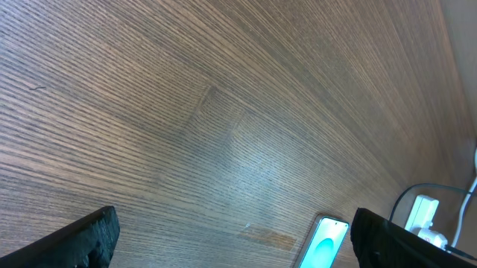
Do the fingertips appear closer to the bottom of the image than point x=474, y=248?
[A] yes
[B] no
B
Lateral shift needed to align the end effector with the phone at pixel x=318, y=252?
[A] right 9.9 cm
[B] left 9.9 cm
A
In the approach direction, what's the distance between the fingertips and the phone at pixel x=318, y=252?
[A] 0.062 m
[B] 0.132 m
B
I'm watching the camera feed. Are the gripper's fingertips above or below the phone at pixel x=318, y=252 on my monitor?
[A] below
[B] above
B
